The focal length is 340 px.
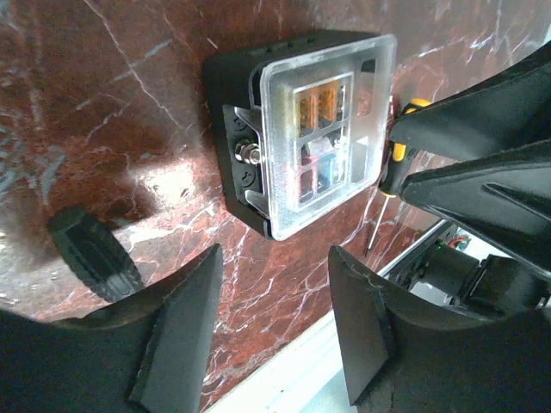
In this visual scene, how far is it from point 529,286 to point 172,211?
0.44 m

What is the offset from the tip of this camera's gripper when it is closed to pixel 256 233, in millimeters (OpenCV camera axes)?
(-7, -2, 62)

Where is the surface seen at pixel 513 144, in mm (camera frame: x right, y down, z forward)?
(128, -34, 180)

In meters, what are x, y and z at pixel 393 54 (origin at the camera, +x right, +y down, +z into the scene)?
(0.059, -0.078, 0.170)

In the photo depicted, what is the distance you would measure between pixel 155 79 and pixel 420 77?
9.03 inches

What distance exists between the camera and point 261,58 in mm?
128

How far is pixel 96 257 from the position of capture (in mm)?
127

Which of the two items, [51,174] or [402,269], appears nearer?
[51,174]

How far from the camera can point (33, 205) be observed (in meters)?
0.12

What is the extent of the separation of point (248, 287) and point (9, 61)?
0.568ft

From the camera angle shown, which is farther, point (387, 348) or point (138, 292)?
point (138, 292)

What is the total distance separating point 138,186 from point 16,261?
0.05 metres

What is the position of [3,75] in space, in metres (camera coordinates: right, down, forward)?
(-0.082, -0.040, 0.100)

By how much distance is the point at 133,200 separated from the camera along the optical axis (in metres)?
0.14

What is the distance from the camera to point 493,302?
0.41 m

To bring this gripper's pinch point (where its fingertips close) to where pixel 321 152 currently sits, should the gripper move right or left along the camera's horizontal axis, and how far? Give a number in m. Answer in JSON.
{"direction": "right", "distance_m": 0.028}

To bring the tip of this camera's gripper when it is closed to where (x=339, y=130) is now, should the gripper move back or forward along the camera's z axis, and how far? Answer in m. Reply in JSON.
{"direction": "forward", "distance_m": 0.019}

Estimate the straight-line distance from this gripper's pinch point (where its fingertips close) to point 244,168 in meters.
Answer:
0.04

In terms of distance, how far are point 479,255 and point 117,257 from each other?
0.59 meters

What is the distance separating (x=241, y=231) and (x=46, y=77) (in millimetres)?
122

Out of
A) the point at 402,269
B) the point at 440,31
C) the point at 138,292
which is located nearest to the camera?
the point at 138,292

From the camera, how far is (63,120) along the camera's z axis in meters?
0.12

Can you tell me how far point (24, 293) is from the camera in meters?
0.13

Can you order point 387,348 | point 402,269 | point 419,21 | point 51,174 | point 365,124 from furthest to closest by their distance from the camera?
point 402,269
point 419,21
point 365,124
point 51,174
point 387,348

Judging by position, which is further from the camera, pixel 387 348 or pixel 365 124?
pixel 365 124

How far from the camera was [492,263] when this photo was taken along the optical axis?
1.428 ft

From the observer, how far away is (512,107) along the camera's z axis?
171 millimetres
